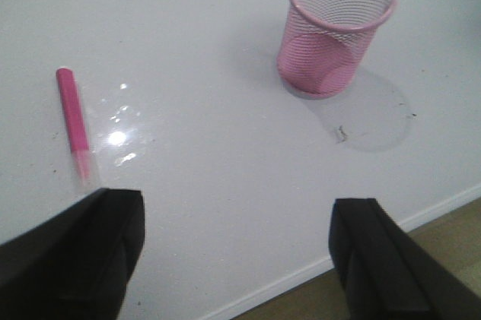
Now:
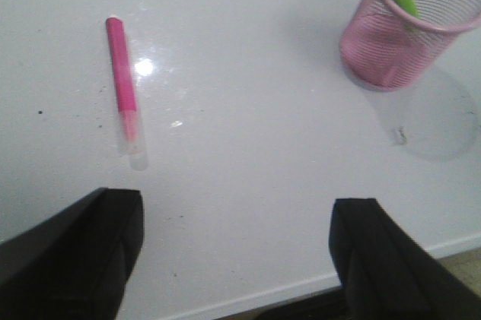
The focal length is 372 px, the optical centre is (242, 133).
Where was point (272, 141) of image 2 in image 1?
[225, 158]
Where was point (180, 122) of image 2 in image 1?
[133, 154]
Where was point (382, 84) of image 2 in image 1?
[319, 92]
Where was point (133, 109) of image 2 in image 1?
[85, 149]
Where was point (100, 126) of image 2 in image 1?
[56, 170]
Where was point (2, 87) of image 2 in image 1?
out of view
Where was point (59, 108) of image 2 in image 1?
[14, 159]
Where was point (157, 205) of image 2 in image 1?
hidden
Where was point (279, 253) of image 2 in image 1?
[244, 263]
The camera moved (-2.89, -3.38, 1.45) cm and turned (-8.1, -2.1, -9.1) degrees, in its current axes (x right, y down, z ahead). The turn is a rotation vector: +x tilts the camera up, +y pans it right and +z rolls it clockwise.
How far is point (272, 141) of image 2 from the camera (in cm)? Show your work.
Same point in image 1: (225, 158)
Lens distortion: small
Without the rotation = (225, 158) rotated by (8.1, 2.1, 9.1) degrees = (239, 104)
Parallax in y = 104 - 141 = -37 px
Pixels from centre = 104 - 133 = -29 px
Depth = (focal length * move down - pixels from centre * move ahead) / parallax = (372 * (-3.38) - (-29) * 1.45) / (-37) = (-1257.36 - (-42.05)) / (-37) = -1215.31 / (-37) = 32.8 cm
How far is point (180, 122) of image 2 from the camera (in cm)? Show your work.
Same point in image 1: (133, 154)
Lens distortion: small
Without the rotation = (133, 154) rotated by (8.1, 2.1, 9.1) degrees = (149, 85)
Parallax in y = 85 - 122 = -37 px
Pixels from centre = 85 - 133 = -48 px
Depth = (focal length * move down - pixels from centre * move ahead) / parallax = (372 * (-3.38) - (-48) * 1.45) / (-37) = (-1257.36 - (-69.6)) / (-37) = -1187.76 / (-37) = 32.1 cm
